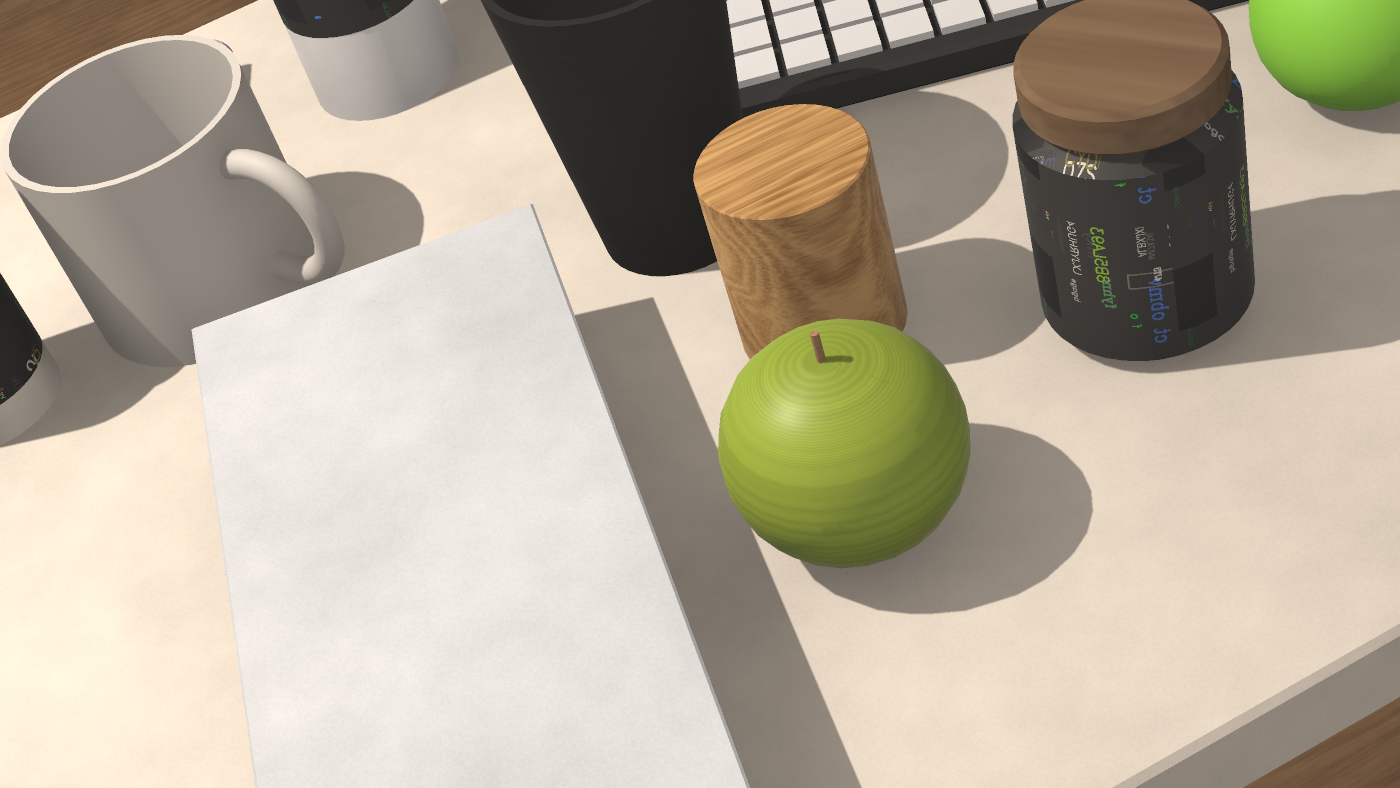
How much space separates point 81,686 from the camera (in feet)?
2.047

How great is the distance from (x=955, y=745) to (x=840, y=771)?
0.031 m

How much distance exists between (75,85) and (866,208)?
30.3cm

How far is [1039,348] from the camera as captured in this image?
630 millimetres

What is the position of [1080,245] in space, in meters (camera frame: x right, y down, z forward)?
(0.108, -0.042, 0.585)

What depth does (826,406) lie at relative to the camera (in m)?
0.544

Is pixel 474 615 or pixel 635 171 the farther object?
pixel 635 171

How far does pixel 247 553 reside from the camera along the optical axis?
57.5 cm

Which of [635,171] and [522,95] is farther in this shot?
[522,95]

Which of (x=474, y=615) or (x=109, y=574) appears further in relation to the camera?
(x=109, y=574)

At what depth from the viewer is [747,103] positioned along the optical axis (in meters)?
0.735

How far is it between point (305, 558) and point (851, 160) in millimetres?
196

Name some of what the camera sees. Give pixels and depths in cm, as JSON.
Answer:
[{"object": "jar", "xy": [1135, 176], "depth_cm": 56.0}]

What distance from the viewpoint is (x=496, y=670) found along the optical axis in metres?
0.522

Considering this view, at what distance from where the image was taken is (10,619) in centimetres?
65.3

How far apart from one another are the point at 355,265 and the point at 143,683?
0.188 meters

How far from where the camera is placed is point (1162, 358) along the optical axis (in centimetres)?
60.6

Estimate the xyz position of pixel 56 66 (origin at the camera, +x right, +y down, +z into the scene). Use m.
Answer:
(-0.715, -0.364, 2.280)
